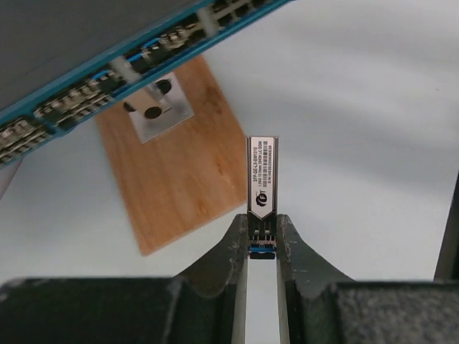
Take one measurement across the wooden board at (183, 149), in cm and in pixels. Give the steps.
Physical span: about 21.9 cm
Edge pixels: (118, 184), (237, 121)
Apparent span = sqrt((237 - 118)^2 + (184 - 121)^2) = 135 px
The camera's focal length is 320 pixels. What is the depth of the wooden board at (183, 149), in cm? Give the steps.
Distance = focal length * physical span / apparent span = 320 * 21.9 / 135 = 51.9 cm
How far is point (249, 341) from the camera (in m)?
0.430
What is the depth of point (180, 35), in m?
0.216
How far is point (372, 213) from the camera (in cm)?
45.5
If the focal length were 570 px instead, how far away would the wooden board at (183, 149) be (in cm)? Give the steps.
Distance = focal length * physical span / apparent span = 570 * 21.9 / 135 = 92.5 cm
